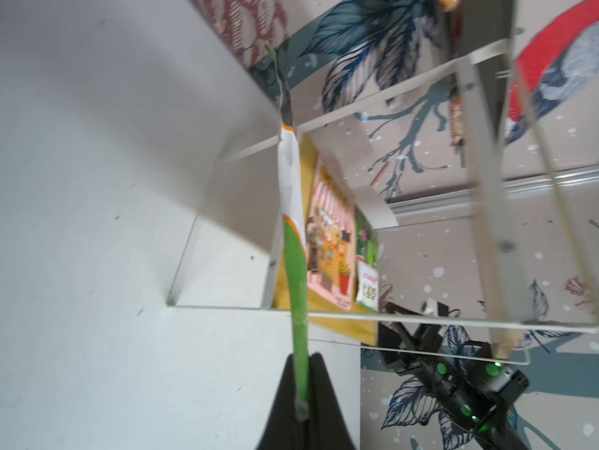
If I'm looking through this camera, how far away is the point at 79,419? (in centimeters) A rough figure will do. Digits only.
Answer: 23
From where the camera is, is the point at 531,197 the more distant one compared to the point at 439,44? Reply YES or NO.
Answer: YES
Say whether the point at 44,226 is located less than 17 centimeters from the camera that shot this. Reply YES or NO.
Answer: NO
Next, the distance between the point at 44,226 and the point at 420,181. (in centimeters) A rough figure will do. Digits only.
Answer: 90
